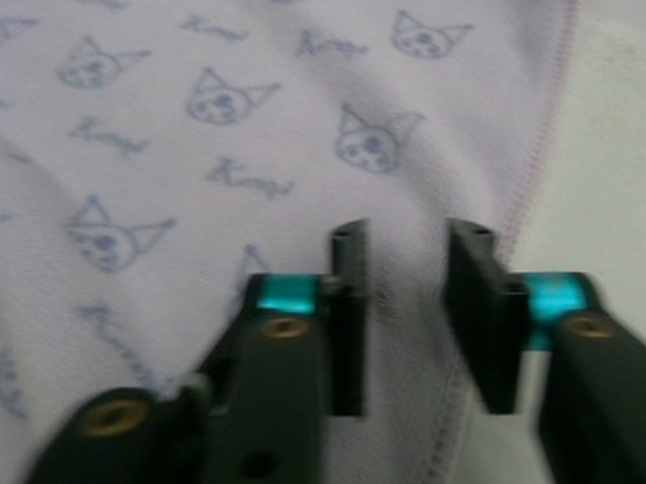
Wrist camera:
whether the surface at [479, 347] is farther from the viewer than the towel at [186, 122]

no

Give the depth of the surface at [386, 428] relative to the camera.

8.2 centimetres

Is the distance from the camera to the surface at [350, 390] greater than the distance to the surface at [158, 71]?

no

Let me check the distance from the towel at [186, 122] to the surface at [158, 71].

2.8 centimetres

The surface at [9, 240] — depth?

10.7 centimetres

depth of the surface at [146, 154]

12.6 centimetres

